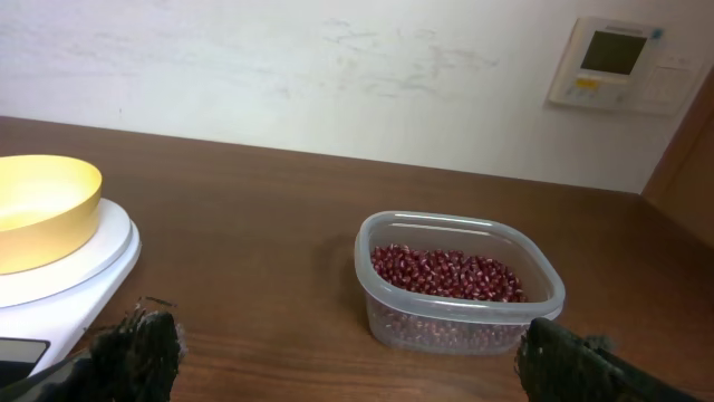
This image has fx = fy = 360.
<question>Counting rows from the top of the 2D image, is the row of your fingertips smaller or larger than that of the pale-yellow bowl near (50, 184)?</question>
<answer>larger</answer>
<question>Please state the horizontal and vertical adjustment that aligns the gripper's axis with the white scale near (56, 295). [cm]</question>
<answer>left: 22.2 centimetres, down: 10.3 centimetres</answer>
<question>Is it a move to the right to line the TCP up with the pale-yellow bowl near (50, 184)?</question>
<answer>no</answer>
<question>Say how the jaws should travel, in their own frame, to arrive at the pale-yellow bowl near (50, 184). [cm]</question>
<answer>left: 27.4 centimetres, down: 5.0 centimetres, forward: 22.5 centimetres</answer>
